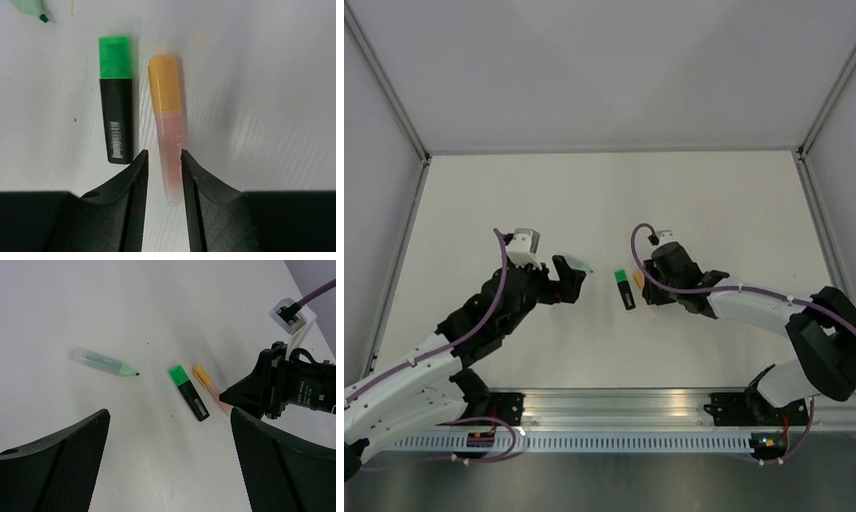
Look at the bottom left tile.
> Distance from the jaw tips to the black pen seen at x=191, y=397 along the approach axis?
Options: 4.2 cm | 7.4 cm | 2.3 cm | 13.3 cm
13.3 cm
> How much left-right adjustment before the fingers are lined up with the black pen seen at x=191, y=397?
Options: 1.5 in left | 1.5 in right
1.5 in right
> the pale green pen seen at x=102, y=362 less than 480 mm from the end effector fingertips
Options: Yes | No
Yes
